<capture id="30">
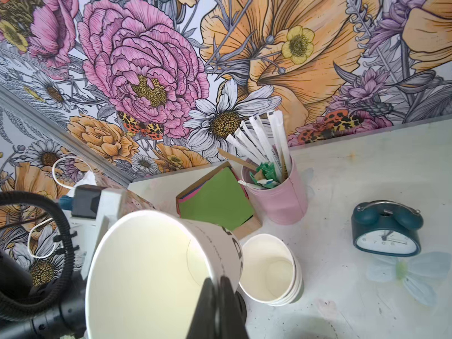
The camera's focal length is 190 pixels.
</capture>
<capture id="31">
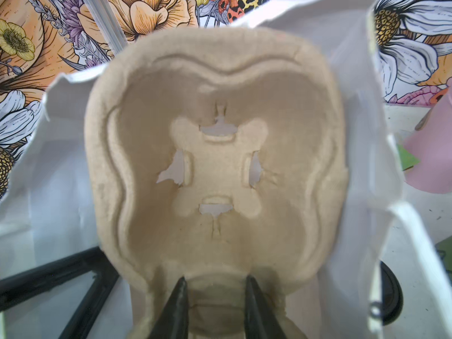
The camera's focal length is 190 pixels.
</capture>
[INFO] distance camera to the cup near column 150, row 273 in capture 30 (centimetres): 14.1
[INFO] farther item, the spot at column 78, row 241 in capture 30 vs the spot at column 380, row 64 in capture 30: spot at column 380, row 64 in capture 30
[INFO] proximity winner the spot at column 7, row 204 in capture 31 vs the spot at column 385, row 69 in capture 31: spot at column 7, row 204 in capture 31
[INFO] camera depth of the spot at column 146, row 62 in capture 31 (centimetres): 7.1
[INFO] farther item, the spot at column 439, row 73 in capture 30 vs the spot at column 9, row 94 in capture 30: spot at column 9, row 94 in capture 30
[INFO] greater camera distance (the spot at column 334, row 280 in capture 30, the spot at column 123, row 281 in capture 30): spot at column 334, row 280 in capture 30
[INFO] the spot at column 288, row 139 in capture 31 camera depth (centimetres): 9.3
